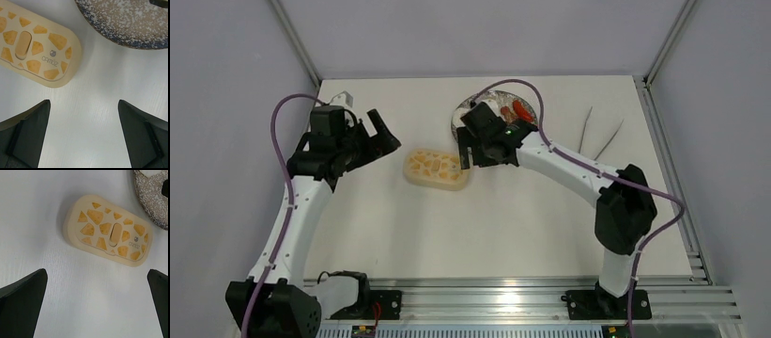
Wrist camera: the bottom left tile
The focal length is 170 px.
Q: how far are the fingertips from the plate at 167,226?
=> 34.3 centimetres.
